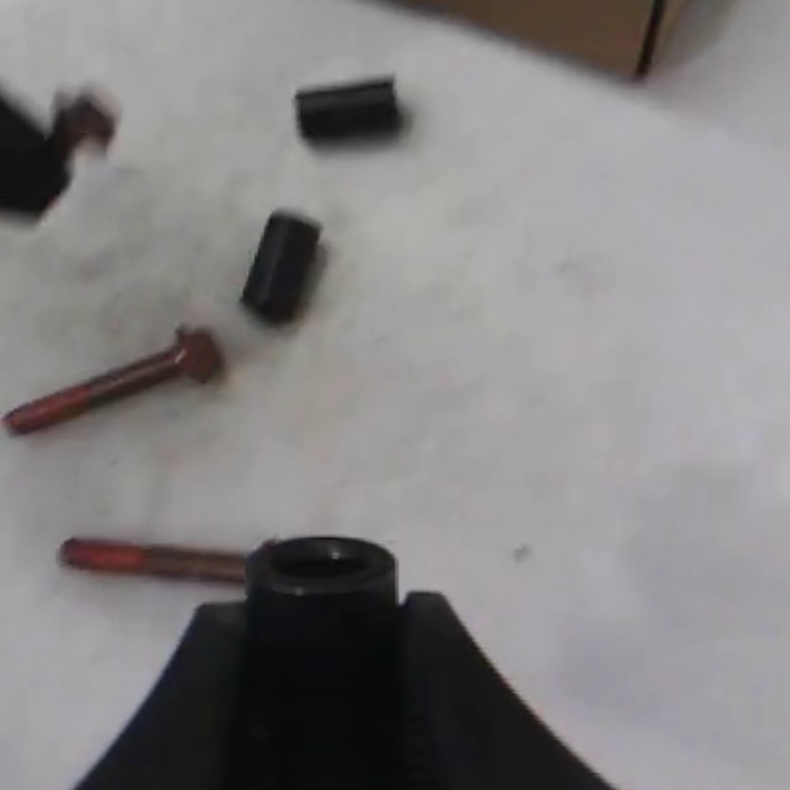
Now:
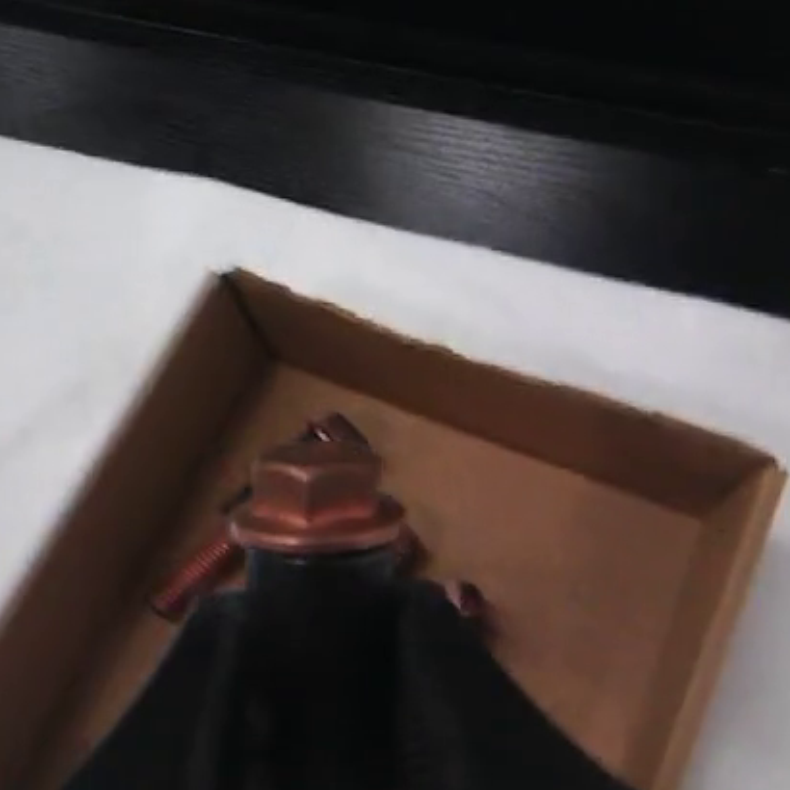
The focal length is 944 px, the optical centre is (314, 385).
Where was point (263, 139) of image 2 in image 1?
out of view
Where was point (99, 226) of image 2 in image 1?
out of view
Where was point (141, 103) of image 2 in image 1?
out of view
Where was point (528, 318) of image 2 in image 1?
out of view
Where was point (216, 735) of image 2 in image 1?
on the gripper
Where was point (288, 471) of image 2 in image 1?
moved
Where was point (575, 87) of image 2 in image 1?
out of view
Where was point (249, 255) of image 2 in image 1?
out of view
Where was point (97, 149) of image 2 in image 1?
out of view
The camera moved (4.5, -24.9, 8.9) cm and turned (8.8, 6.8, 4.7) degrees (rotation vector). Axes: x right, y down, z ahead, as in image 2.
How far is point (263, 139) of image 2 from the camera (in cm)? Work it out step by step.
Same point in image 1: out of view, so can't triangulate
Depth by eye ≈ 31.8 cm
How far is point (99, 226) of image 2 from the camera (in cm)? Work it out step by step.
Same point in image 1: out of view, so can't triangulate
Depth by eye ≈ 31.6 cm
